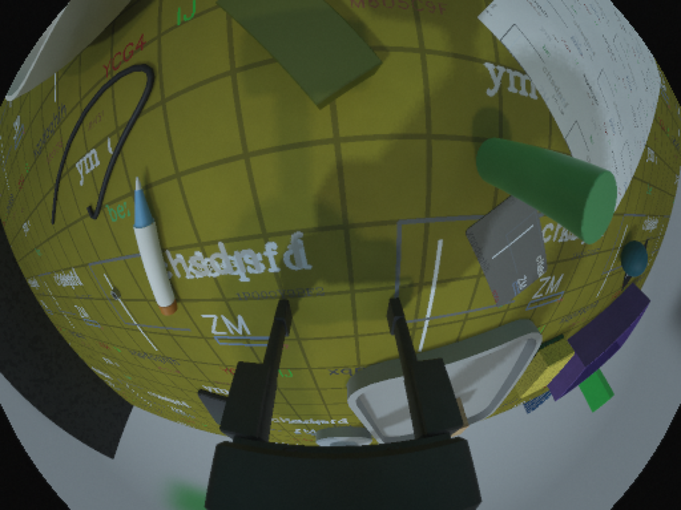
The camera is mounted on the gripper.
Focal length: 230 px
If I'm looking through this camera, how far away is the cylinder located at (552, 185) (inches)? Digits only.

2.0

Looking at this photo, what's the depth of the bin located at (584, 334) (inches)? Digits only.

7.4

How far into the scene is the block located at (307, 44), counting from the camera (inches)? Digits only.

2.1

Report the depth value at the tray located at (463, 379). (Unit: inches) Digits only.

8.0

Along the viewing direction, how far away is the marker located at (152, 254) (inches)? Digits only.

4.2

